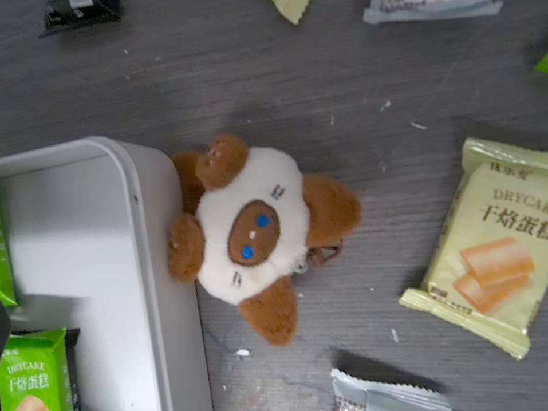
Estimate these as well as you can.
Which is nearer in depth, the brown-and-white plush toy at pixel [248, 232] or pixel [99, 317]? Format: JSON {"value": "brown-and-white plush toy at pixel [248, 232]"}
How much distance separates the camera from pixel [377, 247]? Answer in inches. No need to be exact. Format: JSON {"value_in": 8}
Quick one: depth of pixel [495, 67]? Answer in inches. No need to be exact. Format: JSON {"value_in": 8}
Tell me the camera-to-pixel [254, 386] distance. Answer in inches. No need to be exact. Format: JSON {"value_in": 9}
